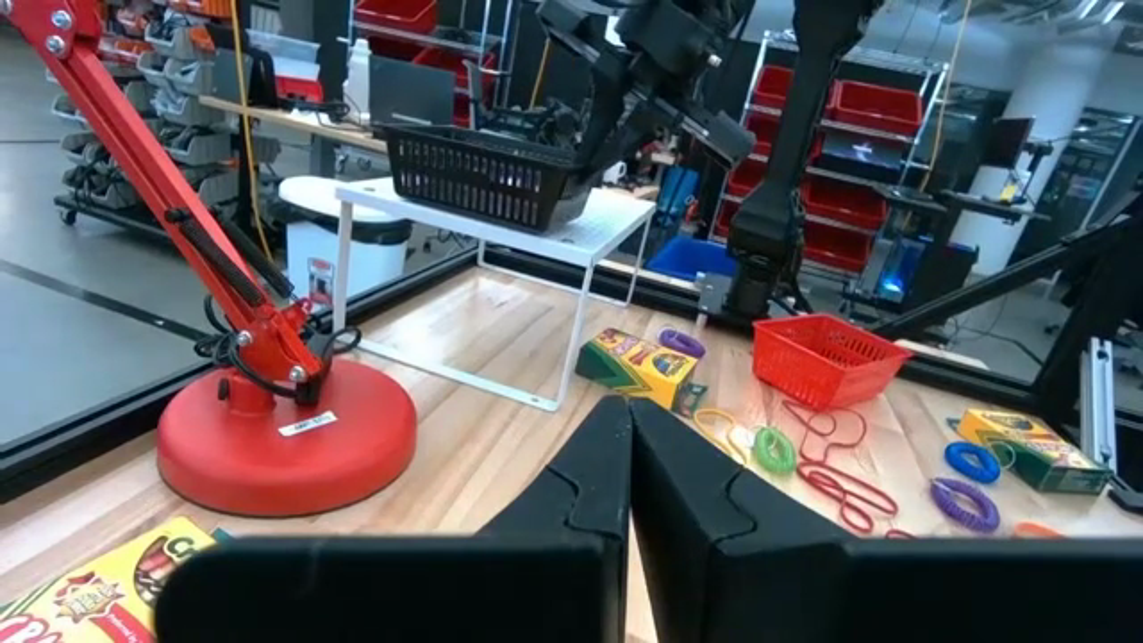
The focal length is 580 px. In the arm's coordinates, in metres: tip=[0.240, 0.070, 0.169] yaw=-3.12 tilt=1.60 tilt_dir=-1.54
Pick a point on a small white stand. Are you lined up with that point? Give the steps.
Small white stand: pixel (568, 245)
Spot straight below the gripper: below the image
Gap right in the image ≈ -0.013 m
Gap up in the image ≈ 0.322 m
Image right, in the arm's axes = (cos(yaw), sin(yaw)) = (cos(-3.12), sin(-3.12)) = (-1.000, -0.022)
Image up, in the arm's axes = (-sin(yaw), cos(yaw)) = (0.022, -1.000)
Move = gap right · image right + gap up · image up = -0.013 · (-1.000, -0.022) + 0.322 · (0.022, -1.000) = (0.020, -0.322) m
Goal = tip + move = (0.240, 0.070) + (0.020, -0.322) = (0.260, -0.252) m
Length of the move = √(0.020² + (-0.322)²) = 0.323 m
Lined up (within 0.02 m)? 0.323 ≥ 0.02, so no
